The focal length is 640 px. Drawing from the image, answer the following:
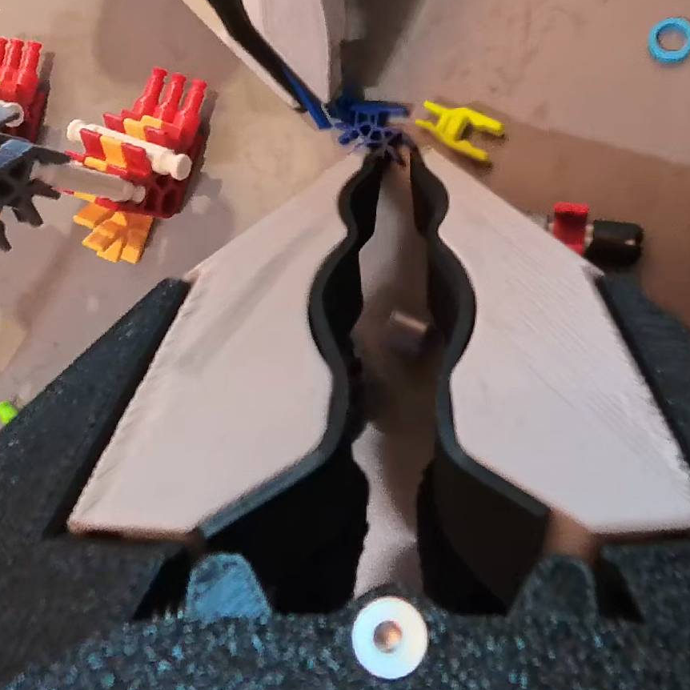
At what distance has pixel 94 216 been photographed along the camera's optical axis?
0.155 m

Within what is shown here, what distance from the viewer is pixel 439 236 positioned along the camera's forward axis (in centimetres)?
10.2

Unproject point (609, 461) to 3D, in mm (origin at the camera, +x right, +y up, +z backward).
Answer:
(29, -12, -71)

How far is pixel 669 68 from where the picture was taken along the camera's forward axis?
0.126 metres

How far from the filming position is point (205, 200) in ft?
0.549

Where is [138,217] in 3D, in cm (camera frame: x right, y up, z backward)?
(-5.2, 3.4, -16.7)

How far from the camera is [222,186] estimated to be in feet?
0.543

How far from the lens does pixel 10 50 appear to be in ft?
0.588

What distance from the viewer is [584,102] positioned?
0.435ft

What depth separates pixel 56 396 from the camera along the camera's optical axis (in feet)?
0.272

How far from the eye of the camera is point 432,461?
0.496 ft

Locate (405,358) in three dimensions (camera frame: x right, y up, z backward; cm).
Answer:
(1.5, -0.2, -15.1)
